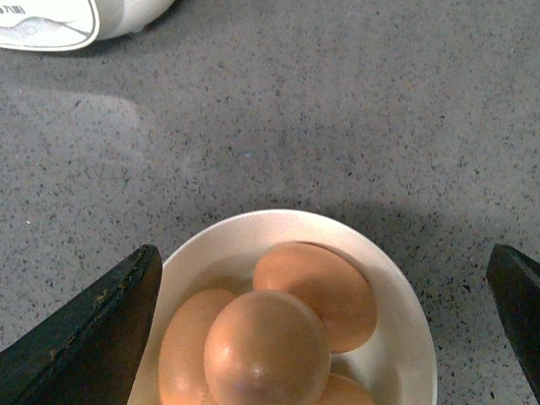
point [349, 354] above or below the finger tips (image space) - Below.
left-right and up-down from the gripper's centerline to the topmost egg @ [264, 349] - Left: 0.013 m; down: 0.037 m.
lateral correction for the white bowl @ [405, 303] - Right: 0.039 m.
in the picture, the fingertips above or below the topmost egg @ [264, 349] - Above.
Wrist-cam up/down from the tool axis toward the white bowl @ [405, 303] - Down.
